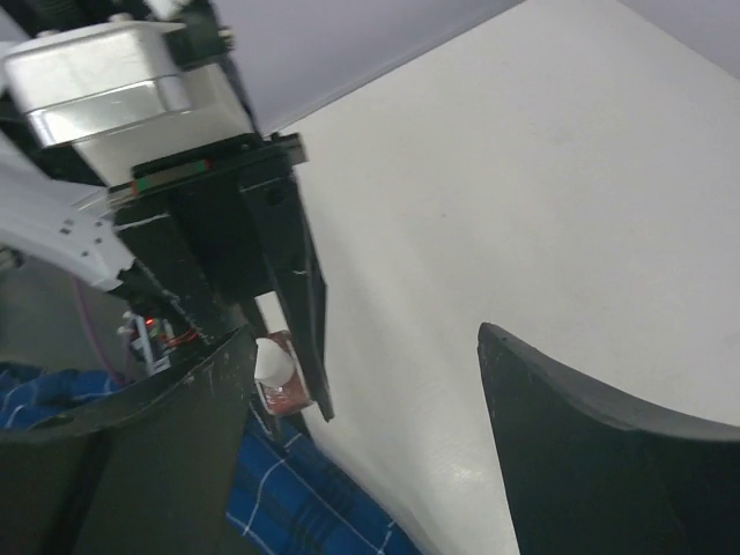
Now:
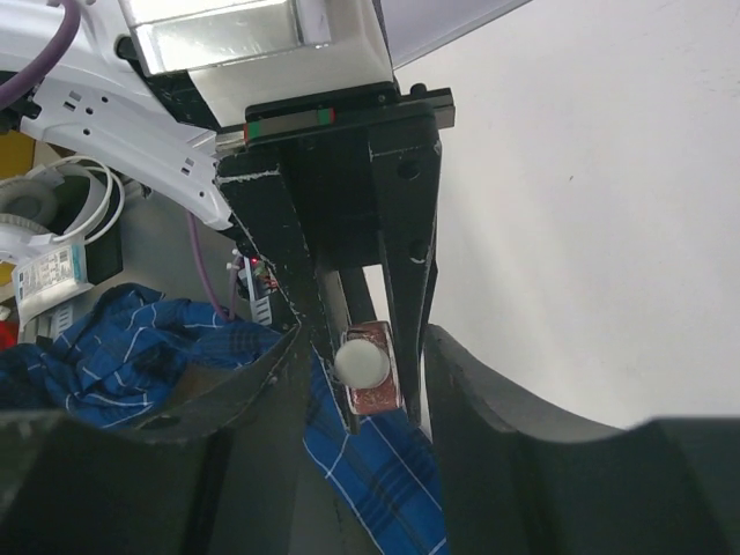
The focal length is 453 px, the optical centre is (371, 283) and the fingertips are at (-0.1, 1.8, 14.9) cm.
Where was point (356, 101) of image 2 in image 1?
[225, 151]
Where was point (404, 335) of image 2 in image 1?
[301, 338]
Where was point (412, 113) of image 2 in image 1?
[270, 155]
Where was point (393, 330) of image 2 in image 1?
[292, 334]
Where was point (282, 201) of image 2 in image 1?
[175, 239]
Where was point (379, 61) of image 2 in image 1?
[237, 119]
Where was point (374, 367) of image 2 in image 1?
[282, 365]
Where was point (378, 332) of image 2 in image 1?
[280, 340]
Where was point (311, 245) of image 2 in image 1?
[208, 276]
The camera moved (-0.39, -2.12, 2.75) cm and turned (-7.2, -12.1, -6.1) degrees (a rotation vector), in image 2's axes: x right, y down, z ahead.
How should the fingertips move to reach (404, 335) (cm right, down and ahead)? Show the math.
In image 1: (301, 338)
Lens distortion: small
With the camera's turn undone = (301, 338) rotated by (7.2, 12.1, 6.1) degrees = (395, 278)
Parallax in y = 278 - 335 = -57 px
Pixels from centre = 278 - 283 = -5 px
Depth = (focal length * move down - pixels from centre * move ahead) / parallax = (453 * (-2.12) - (-5) * 2.75) / (-57) = (-960.36 - (-13.75)) / (-57) = -946.61 / (-57) = 16.6 cm
Right of the camera = (x - centre x) * depth / focal length = (404 - 371) * 16.6 / 453 = 1.2 cm
Down from the camera = (y - centre y) * depth / focal length = (335 - 283) * 16.6 / 453 = 1.9 cm
Offset = (right, down, depth) - fingertips = (1.2, 1.9, 16.6) - (-0.1, 1.8, 14.9) = (1.3, 0.1, 1.7) cm
Would closing now pinch that exact spot? maybe
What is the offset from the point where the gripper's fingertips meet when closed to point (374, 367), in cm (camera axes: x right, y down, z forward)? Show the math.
In image 1: (282, 365)
Lens distortion: small
With the camera's turn undone = (282, 365) rotated by (7.2, 12.1, 6.1) degrees = (374, 302)
Parallax in y = 302 - 367 = -65 px
Pixels from centre = 302 - 283 = 19 px
Depth = (focal length * move down - pixels from centre * move ahead) / parallax = (453 * (-2.12) - 19 * 2.75) / (-65) = (-960.36 - 52.25) / (-65) = -1012.61 / (-65) = 15.6 cm
Right of the camera = (x - centre x) * depth / focal length = (374 - 371) * 15.6 / 453 = 0.1 cm
Down from the camera = (y - centre y) * depth / focal length = (367 - 283) * 15.6 / 453 = 2.9 cm
Offset = (right, down, depth) - fingertips = (0.1, 2.9, 15.6) - (-0.1, 1.8, 14.9) = (0.2, 1.1, 0.7) cm
Would closing now pinch that exact spot? maybe
